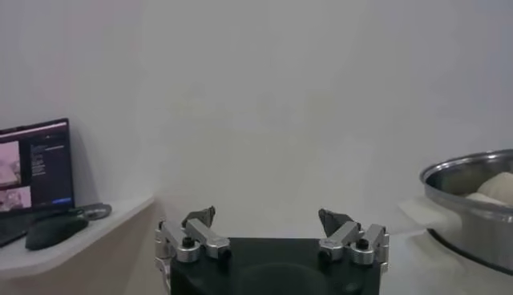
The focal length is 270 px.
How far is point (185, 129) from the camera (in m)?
0.728
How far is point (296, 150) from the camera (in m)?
0.700
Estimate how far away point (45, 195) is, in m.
0.721
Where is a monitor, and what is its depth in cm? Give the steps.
Location: (36, 178)
Endpoints: (31, 125), (37, 210)
Size in the image = sqrt((37 - 31)**2 + (210 - 125)**2) = 85 px
Actual size ~ 24.1 cm
Depth = focal length * actual size / size in the image = 270 * 24.1 / 85 = 76.6 cm
